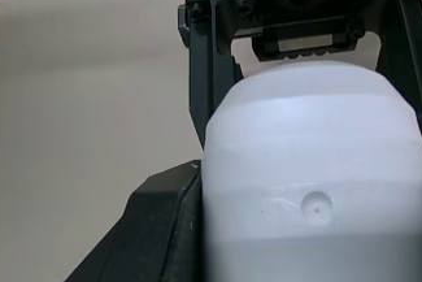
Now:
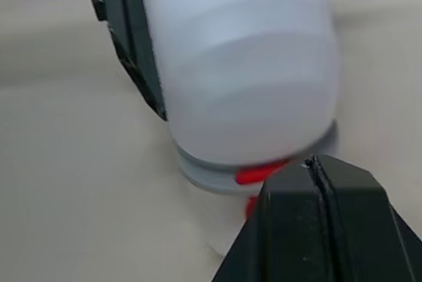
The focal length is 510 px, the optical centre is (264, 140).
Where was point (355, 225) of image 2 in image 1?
on the gripper
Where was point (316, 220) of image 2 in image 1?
on the gripper
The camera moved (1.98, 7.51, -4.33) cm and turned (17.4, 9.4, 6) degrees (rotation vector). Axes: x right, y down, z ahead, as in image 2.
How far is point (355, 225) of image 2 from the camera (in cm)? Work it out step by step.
In image 1: it moves with the camera, so can't triangulate
Depth ≈ 6.8 cm
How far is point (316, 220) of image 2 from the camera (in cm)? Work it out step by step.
In image 1: it moves with the camera, so can't triangulate
Depth ≈ 6.9 cm
